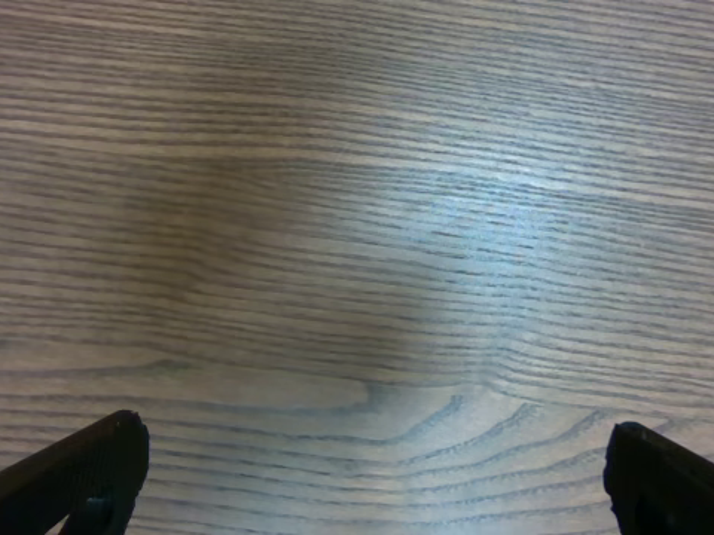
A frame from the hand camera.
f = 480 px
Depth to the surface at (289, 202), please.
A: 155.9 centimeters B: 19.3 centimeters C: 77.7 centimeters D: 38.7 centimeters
B
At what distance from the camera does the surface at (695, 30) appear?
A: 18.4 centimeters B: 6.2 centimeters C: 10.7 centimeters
A
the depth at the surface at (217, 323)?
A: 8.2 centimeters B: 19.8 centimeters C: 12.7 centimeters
B
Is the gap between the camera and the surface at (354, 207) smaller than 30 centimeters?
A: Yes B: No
A
